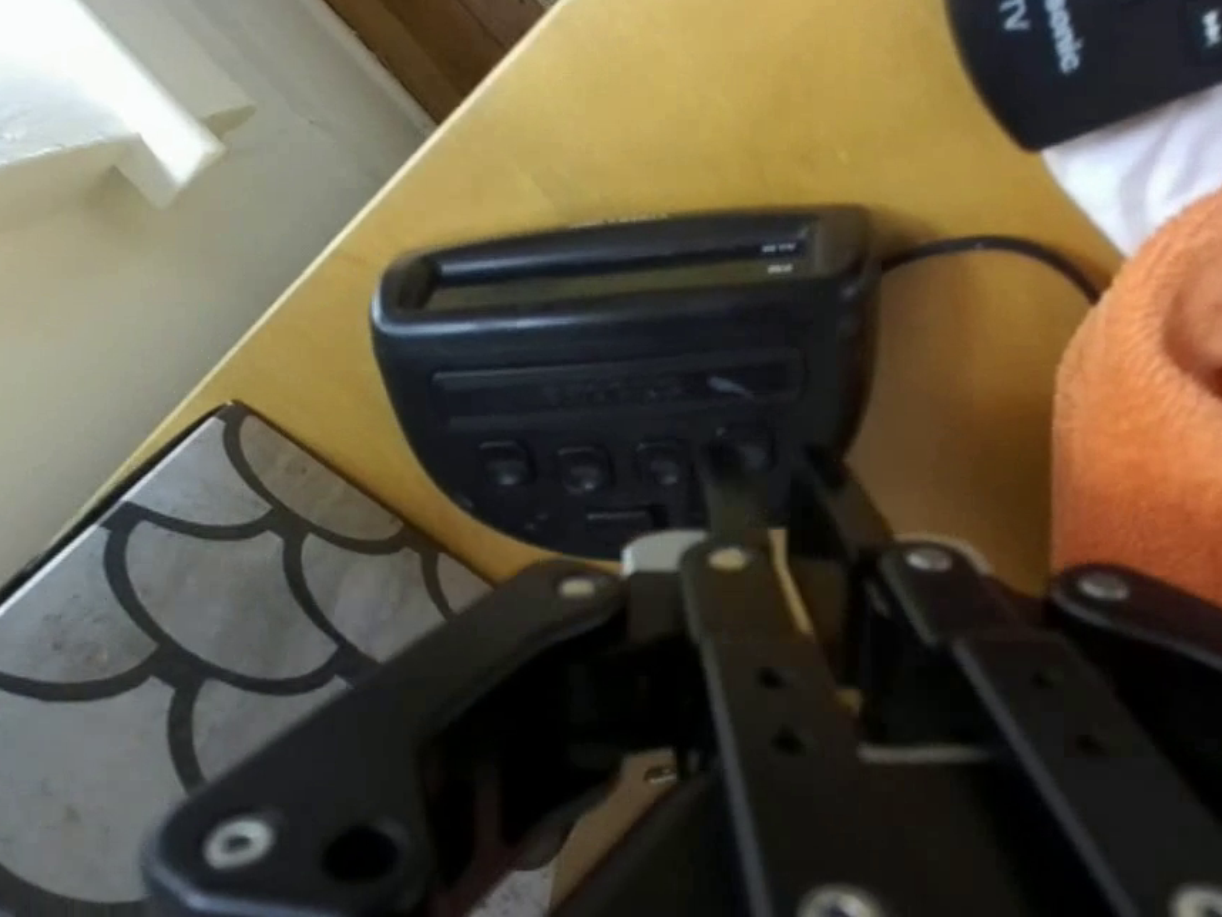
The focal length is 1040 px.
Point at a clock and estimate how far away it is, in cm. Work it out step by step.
Location: (620, 341)
Edge pixels: (397, 417), (872, 359)
Size in pixels = √((872 − 397)² + (417 − 359)²) = 479 px
Actual size ≈ 9.1 cm
Distance from the camera = focal length × actual size / size in pixels = 1040 × 9.1 / 479 = 19.8 cm
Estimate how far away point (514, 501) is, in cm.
21.1
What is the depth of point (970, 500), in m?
0.243
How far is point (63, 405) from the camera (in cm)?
43.7
